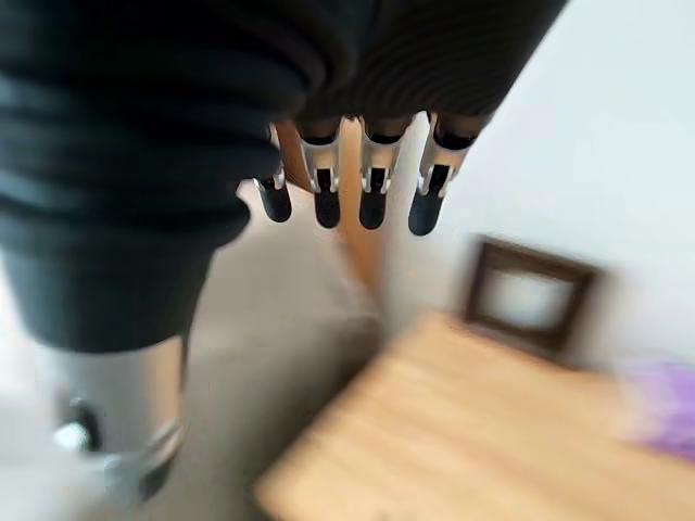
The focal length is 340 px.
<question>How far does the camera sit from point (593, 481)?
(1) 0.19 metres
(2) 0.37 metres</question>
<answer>(2)</answer>
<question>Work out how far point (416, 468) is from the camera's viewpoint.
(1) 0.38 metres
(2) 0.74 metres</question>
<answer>(1)</answer>
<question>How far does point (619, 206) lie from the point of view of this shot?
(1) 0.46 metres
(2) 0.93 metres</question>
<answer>(1)</answer>
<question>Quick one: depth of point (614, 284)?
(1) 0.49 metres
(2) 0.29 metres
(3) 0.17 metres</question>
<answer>(1)</answer>
